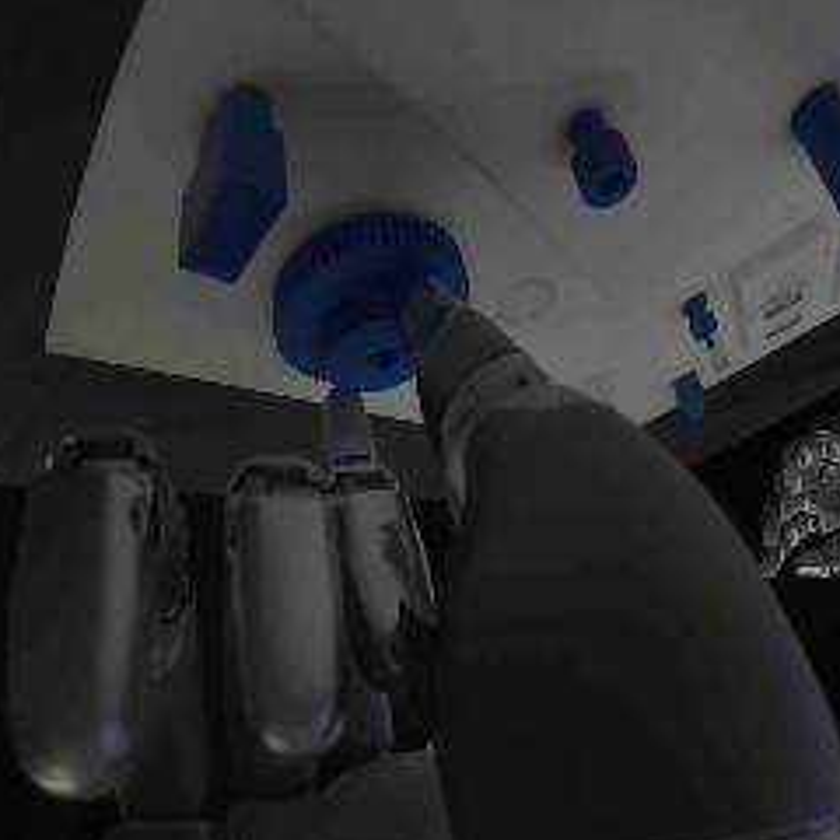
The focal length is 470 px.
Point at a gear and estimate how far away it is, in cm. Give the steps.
Position in the image: (341, 295)
Opposite edges: (308, 374), (421, 218)
Span in the image = sqrt((421 - 308)^2 + (374 - 218)^2) = 193 px
Actual span ≈ 5.4 cm
Distance from the camera = focal length * actual span / span in the image = 470 * 5.4 / 193 = 13.2 cm
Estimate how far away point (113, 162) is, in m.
0.077
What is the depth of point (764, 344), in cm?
28.1
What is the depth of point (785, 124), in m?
0.102
